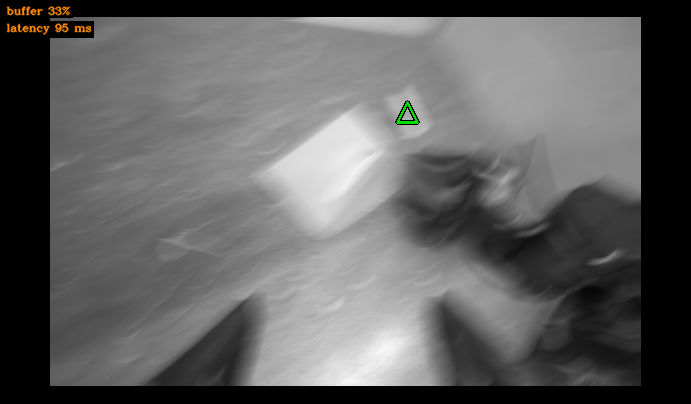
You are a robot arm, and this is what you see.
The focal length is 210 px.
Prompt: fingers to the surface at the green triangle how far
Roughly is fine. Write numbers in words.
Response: four hundred eighteen millimetres

